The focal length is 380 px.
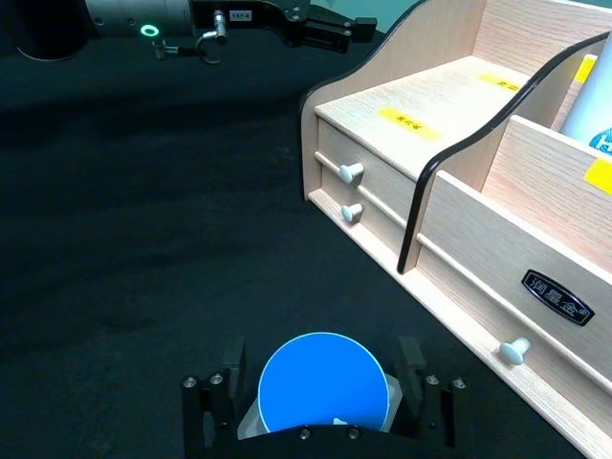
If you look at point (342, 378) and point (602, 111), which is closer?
point (342, 378)

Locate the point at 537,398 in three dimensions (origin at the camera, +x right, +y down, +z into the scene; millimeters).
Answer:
(123, 89, 196)

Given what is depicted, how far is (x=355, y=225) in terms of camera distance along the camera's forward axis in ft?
0.956

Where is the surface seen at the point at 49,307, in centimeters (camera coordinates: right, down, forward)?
(-17.3, 5.3, 25.3)

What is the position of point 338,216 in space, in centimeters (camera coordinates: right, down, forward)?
(2.8, -1.0, 30.0)

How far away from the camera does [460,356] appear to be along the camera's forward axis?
0.221 metres

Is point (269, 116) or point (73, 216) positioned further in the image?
point (269, 116)

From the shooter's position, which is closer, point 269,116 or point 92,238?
point 92,238

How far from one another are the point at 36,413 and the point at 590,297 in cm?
27.9

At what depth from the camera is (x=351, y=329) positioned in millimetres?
235

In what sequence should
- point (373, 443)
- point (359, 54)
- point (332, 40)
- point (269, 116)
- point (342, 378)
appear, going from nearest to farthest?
point (373, 443) < point (342, 378) < point (332, 40) < point (269, 116) < point (359, 54)

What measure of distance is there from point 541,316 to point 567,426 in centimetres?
6.0

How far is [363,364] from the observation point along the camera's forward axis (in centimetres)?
16.0

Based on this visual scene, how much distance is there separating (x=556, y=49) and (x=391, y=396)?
27.7cm

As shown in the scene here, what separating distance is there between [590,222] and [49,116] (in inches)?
21.12

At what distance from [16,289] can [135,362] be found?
4.63 inches

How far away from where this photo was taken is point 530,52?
292mm

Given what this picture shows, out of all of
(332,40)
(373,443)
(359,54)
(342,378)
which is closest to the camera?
(373,443)

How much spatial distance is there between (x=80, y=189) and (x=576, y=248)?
1.264ft

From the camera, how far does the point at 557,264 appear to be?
0.525ft

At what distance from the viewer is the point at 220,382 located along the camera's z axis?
0.440ft

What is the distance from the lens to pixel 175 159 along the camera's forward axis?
0.374 meters

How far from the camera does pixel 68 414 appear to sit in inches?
8.01
